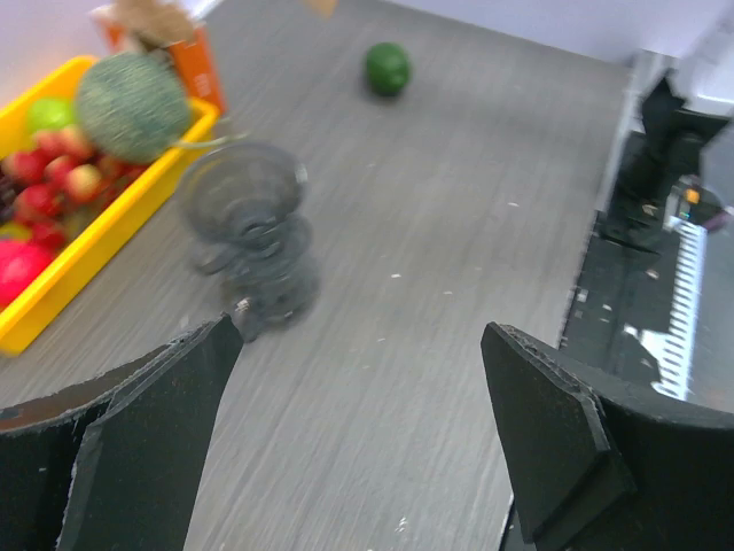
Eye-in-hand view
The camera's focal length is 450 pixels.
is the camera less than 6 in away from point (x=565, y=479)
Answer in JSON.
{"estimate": true}
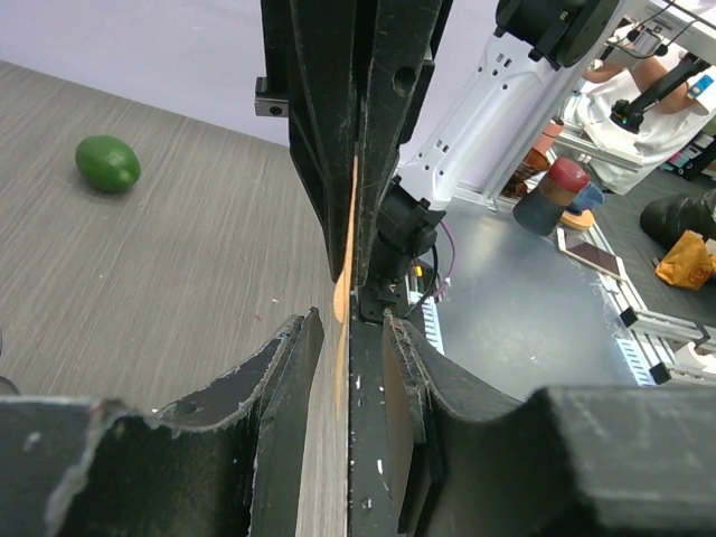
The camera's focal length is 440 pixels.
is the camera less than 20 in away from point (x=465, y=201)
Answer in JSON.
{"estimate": false}
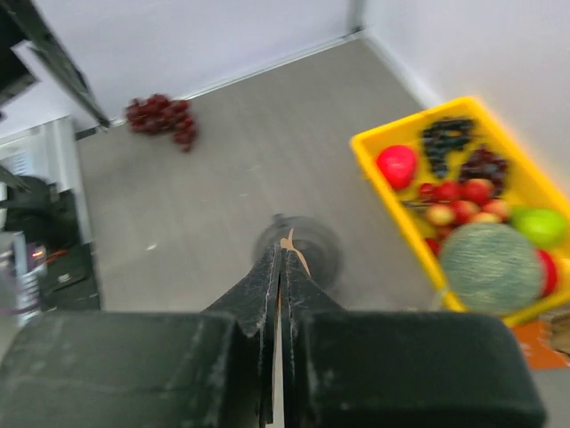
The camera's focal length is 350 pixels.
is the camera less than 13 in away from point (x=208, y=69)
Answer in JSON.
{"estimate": false}
